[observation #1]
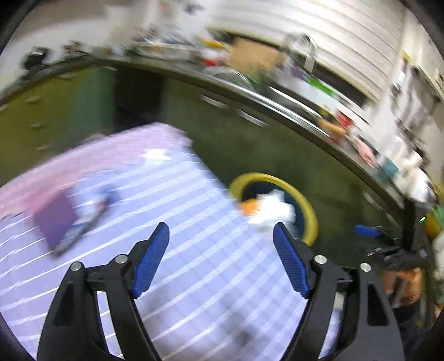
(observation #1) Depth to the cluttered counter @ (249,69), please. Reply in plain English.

The depth of the cluttered counter @ (249,69) is 36.2 inches.

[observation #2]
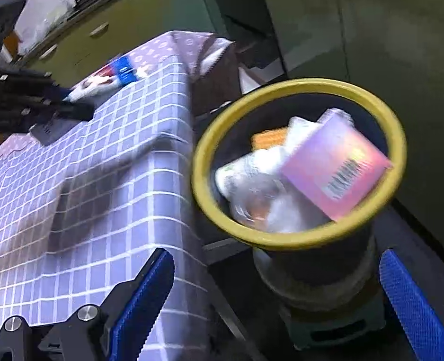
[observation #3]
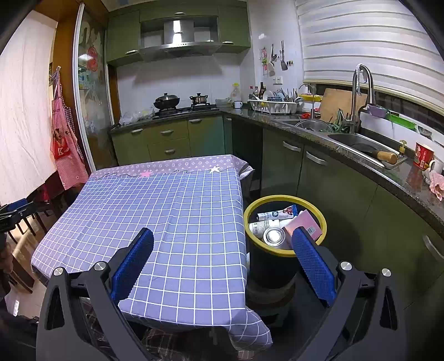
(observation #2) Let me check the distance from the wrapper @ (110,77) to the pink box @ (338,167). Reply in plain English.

The segment joining the wrapper @ (110,77) and the pink box @ (338,167) has a length of 8.9 inches.

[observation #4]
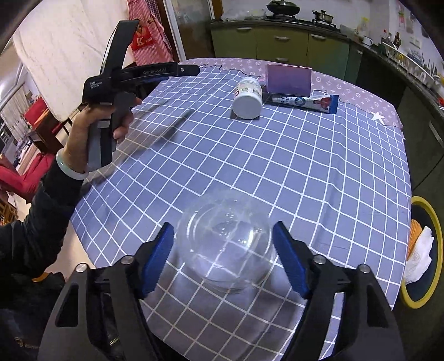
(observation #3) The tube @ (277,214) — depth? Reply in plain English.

The distance from the camera to the tube @ (277,214) is 18.4 inches.

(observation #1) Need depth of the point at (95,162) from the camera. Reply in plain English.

The point at (95,162) sits 10.0 inches from the camera.

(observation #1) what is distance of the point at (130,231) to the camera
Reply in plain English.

The point at (130,231) appears at a camera distance of 8.2 inches.

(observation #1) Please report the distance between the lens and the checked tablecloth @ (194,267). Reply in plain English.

The range from the camera to the checked tablecloth @ (194,267) is 8.0 inches.

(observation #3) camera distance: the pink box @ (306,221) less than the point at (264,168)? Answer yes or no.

Yes.

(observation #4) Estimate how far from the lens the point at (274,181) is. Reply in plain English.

The point at (274,181) sits 7.5 inches from the camera.

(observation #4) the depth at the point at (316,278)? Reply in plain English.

From where the picture was taken, the point at (316,278) is about 2.4 inches away.

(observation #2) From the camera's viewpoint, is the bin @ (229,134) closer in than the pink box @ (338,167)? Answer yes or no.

No.

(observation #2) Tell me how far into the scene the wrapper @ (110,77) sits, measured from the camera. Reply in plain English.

The camera's distance to the wrapper @ (110,77) comes out to 9.7 inches.

